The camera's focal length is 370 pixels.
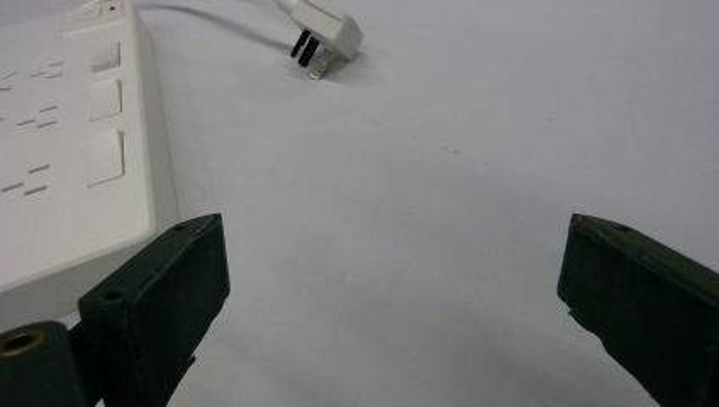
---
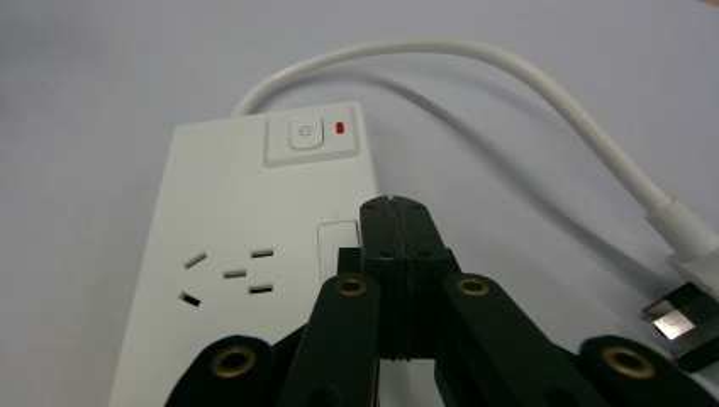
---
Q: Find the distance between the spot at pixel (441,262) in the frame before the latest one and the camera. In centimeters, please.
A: Its depth is about 14.0 cm.
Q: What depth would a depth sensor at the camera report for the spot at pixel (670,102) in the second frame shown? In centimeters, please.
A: That's 17.9 cm.
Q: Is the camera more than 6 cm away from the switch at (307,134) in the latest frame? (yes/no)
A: yes
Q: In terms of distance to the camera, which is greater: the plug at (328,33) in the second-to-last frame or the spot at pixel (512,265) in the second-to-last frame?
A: The plug at (328,33) in the second-to-last frame is more distant.
